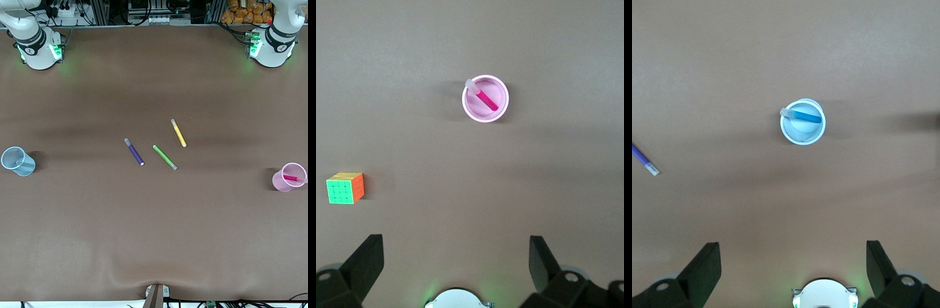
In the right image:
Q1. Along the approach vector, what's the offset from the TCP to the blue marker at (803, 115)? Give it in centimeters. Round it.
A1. 42

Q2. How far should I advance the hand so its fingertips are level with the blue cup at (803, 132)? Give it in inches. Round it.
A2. 17

